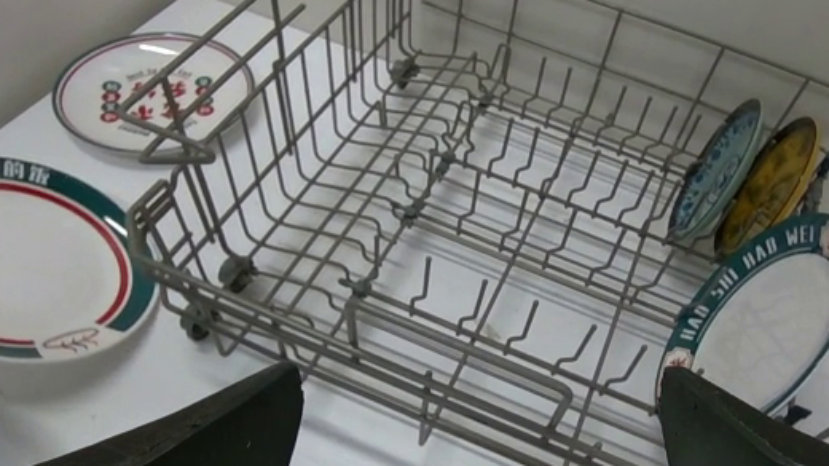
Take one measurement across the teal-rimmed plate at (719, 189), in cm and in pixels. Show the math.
Real size ≈ 14.4 cm
Opposite edges: (677, 240), (759, 101)
Apparent size = √((759 - 677)² + (240 - 101)²) = 161 px
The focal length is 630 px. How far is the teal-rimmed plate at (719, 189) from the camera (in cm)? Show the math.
Depth = focal length × real size / apparent size = 630 × 14.4 / 161 = 56.3 cm
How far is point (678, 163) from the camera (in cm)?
70.8
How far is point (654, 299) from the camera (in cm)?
61.6
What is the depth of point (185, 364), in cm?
52.2
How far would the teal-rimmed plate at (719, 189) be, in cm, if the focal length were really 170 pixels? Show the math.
Depth = focal length × real size / apparent size = 170 × 14.4 / 161 = 15.2 cm
